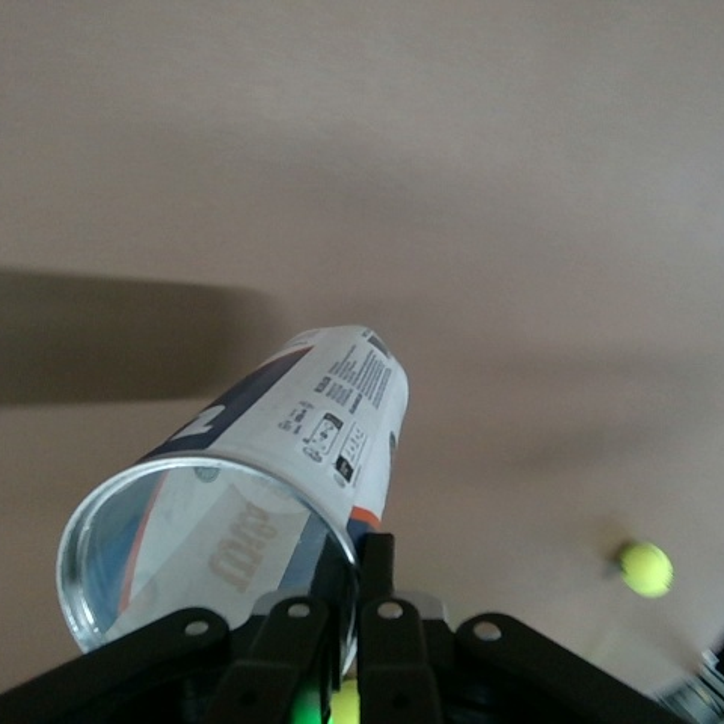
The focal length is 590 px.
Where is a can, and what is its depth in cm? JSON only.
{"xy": [258, 501], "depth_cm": 21.3}
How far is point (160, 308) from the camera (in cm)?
34.3
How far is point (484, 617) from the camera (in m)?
0.117
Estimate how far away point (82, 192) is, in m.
0.297
